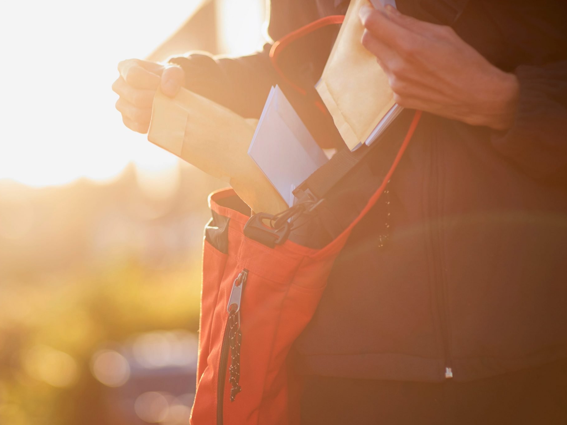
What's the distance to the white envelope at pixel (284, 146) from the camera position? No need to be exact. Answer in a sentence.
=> The distance between the camera and the white envelope at pixel (284, 146) comes out to 929 millimeters.
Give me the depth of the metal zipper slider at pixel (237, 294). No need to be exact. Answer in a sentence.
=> The metal zipper slider at pixel (237, 294) has a depth from the camera of 878 millimeters.
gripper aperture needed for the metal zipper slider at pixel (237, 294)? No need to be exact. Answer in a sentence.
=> In reality, the metal zipper slider at pixel (237, 294) is 12 millimeters wide.
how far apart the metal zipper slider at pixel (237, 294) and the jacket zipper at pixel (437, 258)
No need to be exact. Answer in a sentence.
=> The estimated distance from the jacket zipper at pixel (437, 258) to the metal zipper slider at pixel (237, 294) is 200 millimeters.
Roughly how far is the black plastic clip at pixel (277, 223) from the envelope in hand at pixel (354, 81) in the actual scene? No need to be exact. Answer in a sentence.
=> The envelope in hand at pixel (354, 81) lies at a distance from the black plastic clip at pixel (277, 223) of about 165 millimeters.
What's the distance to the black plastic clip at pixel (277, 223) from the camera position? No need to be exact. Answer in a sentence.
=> In camera coordinates, the black plastic clip at pixel (277, 223) has a depth of 852 millimeters.
